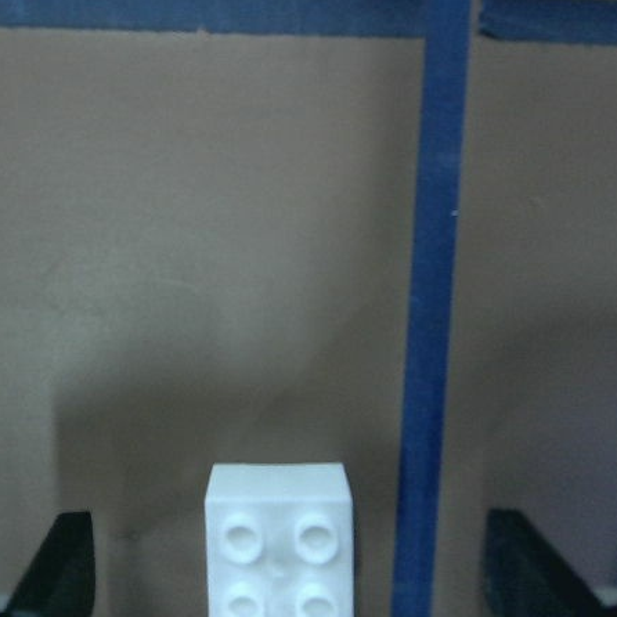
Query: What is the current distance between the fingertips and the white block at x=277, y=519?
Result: 1.9cm
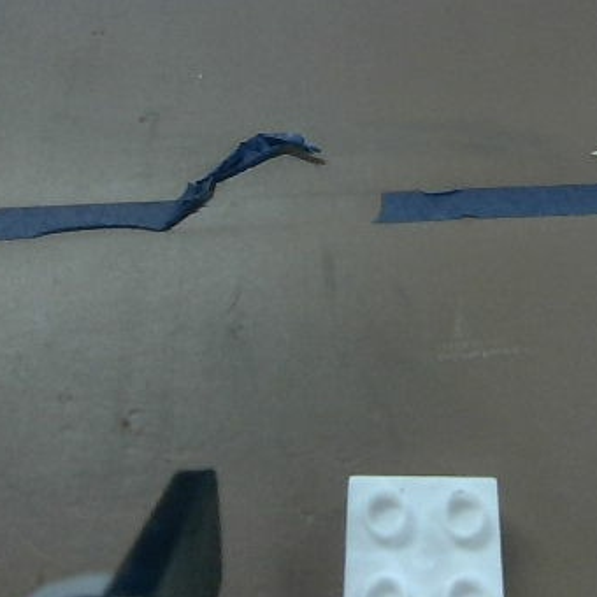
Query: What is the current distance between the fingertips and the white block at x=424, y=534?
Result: 1.4cm
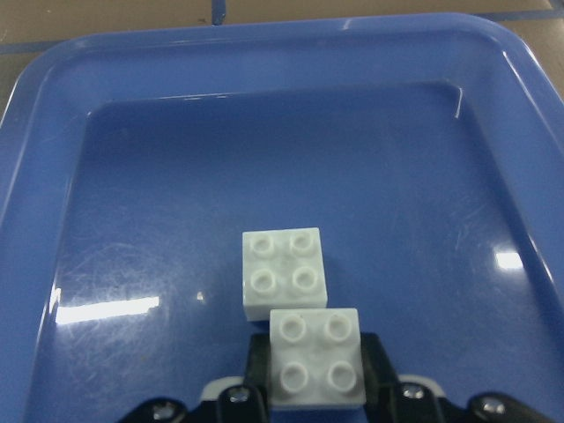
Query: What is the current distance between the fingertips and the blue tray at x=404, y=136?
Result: 12.8cm
